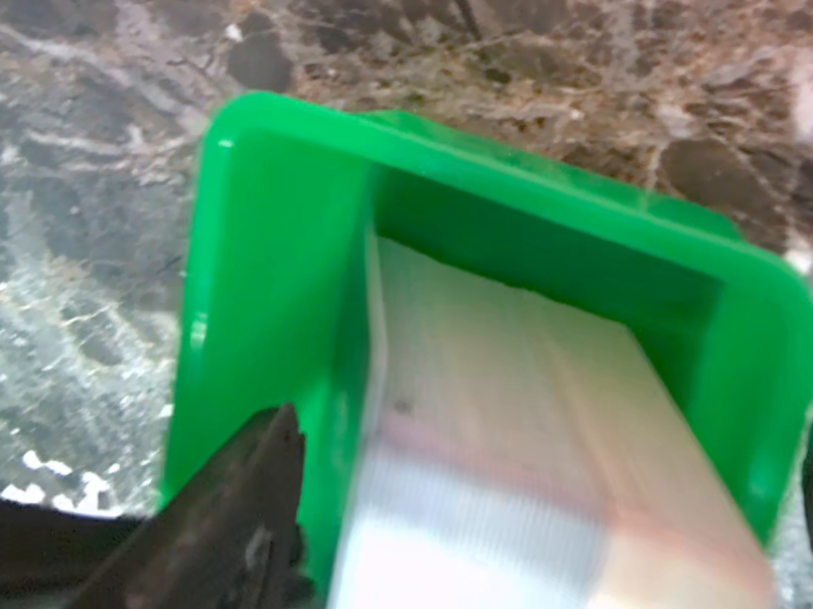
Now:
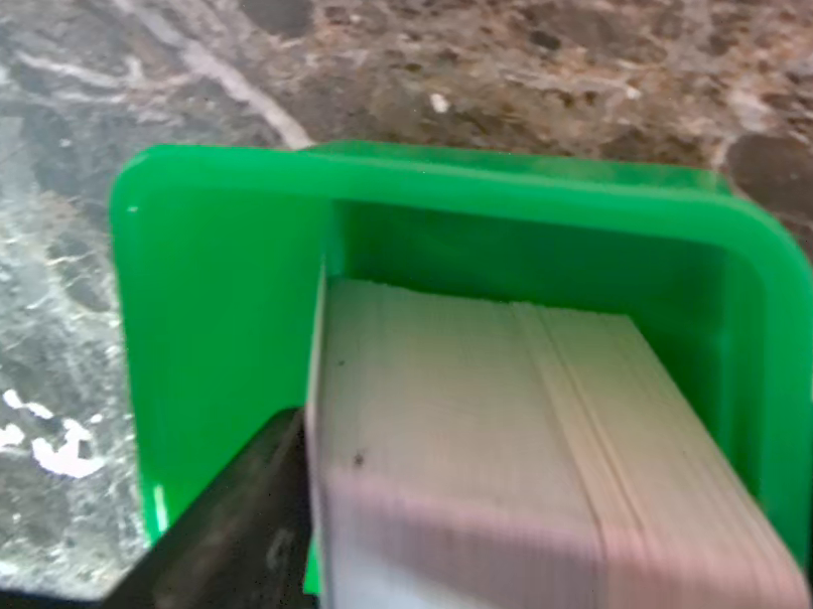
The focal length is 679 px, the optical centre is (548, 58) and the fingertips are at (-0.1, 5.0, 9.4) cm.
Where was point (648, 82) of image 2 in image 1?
[588, 103]
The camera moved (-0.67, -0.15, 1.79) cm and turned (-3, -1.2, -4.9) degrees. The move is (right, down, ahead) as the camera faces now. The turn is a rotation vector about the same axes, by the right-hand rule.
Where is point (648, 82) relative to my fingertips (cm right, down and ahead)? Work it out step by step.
In image 1: (588, 103)
Lens distortion: small
With the camera's turn undone = (588, 103) rotated by (3, 1.2, 4.9) degrees = (600, 71)
Disparity in x = 600 − 648 = -48 px
Pixels from centre = 600 − 548 = 52 px
Depth = (focal length × move right − pixels from centre × move ahead) / disparity = (679 × (-0.67) − 52 × 1.79) / (-48) = (-454.93 − 93.08) / (-48) = -548.01 / (-48) = 11.4 cm
Right of the camera = (x − centre x) × depth / focal length = (648 − 548) × 11.4 / 679 = 1.7 cm
Down from the camera = (y − centre y) × depth / focal length = (82 − 58) × 11.4 / 679 = 0.4 cm
From the fingertips = (right, down, depth) − fingertips = (1.7, 0.4, 11.4) − (-0.1, 5.0, 9.4) = (1.8, -4.6, 2.0) cm
Between the fingers? no
